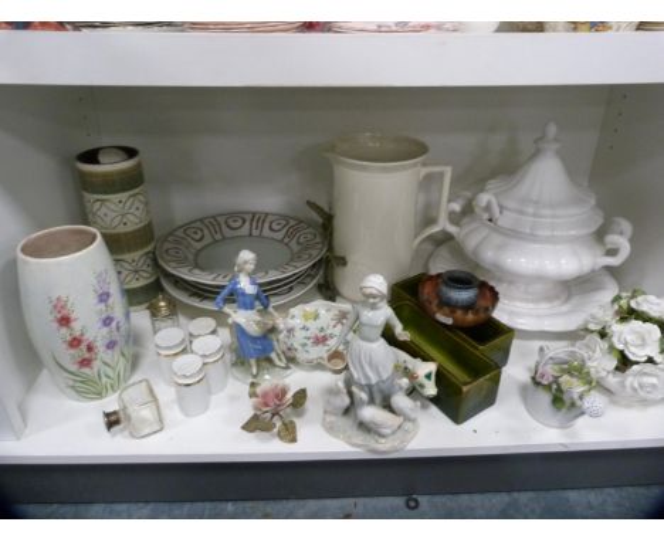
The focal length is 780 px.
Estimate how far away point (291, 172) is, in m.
1.434
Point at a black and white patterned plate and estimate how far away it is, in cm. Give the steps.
Pixel: (234, 236)
Endpoints: (156, 253), (325, 241)
Size in pixels = √((325 - 156)² + (253 - 241)²) = 169 px
Real size ≈ 30.0 cm
Depth = focal length · real size / size in pixels = 780 · 30.0 / 169 = 138.5 cm
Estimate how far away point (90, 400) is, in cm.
118.1
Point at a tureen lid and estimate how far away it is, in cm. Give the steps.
Pixel: (545, 195)
Endpoints: (502, 176), (596, 229)
Size in pixels = √((596 - 502)² + (229 - 176)²) = 108 px
Real size ≈ 16.7 cm
Depth = focal length · real size / size in pixels = 780 · 16.7 / 108 = 120.6 cm
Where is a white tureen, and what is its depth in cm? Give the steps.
Pixel: (542, 243)
Endpoints: (517, 172), (573, 328)
Size in pixels = √((573 - 517)² + (328 - 172)²) = 166 px
Real size ≈ 26.0 cm
Depth = focal length · real size / size in pixels = 780 · 26.0 / 166 = 122.2 cm
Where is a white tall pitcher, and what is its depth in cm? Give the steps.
Pixel: (378, 206)
Endpoints: (358, 300), (388, 135)
Size in pixels = √((388 - 358)² + (300 - 135)²) = 168 px
Real size ≈ 27.2 cm
Depth = focal length · real size / size in pixels = 780 · 27.2 / 168 = 126.3 cm
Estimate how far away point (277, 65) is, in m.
0.945
